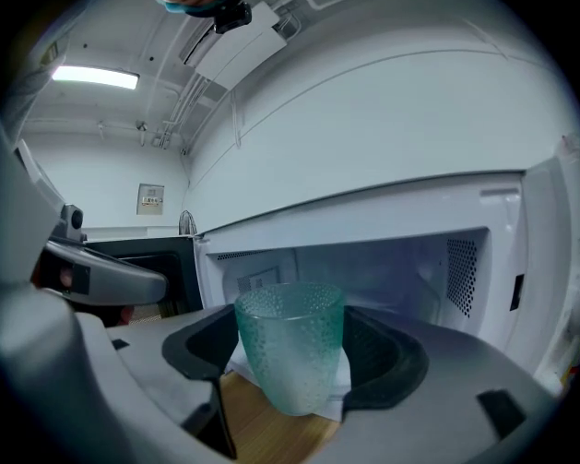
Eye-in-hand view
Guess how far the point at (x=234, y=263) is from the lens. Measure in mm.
Close to 227 millimeters.

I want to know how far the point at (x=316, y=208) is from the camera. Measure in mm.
90 millimeters or so.

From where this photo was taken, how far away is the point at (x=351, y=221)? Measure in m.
Somewhere near 0.079 meters.

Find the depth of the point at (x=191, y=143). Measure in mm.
Estimated at 1941 millimeters.

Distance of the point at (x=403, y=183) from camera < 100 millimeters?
Yes.

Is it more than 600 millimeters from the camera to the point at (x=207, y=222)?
Yes.

